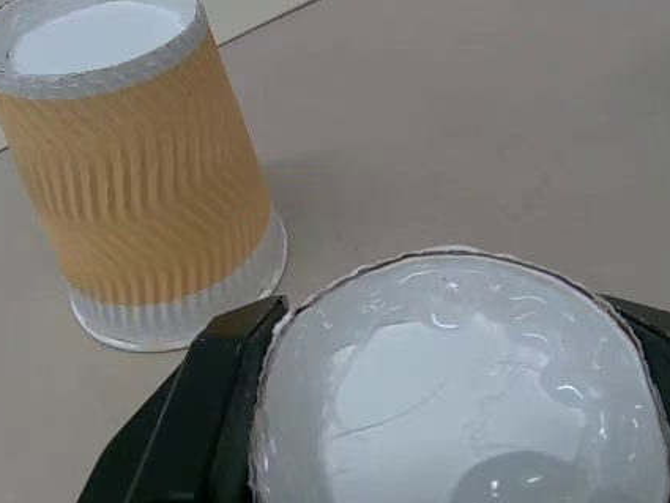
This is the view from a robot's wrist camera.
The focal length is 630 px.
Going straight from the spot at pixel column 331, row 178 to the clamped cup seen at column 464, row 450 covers 18 cm.
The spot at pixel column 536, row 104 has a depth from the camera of 25 cm.
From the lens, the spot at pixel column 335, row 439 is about 7 cm away.
